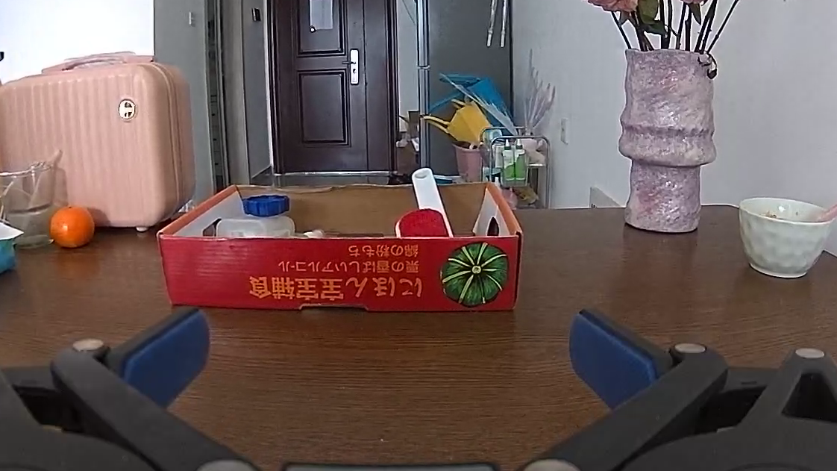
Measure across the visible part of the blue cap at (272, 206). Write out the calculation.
True size ≈ 5.3 cm
Endpoints: (243, 206), (289, 206)
Size in the image = 289 - 243 = 46 px
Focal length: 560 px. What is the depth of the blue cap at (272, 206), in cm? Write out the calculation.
Distance from the camera = focal length × true size / size in the image = 560 × 5.3 / 46 = 64.5 cm
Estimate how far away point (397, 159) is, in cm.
492.2
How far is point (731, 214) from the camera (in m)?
0.750
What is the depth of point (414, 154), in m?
4.407
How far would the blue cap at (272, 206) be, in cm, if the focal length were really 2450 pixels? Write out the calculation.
Distance from the camera = focal length × true size / size in the image = 2450 × 5.3 / 46 = 282.3 cm
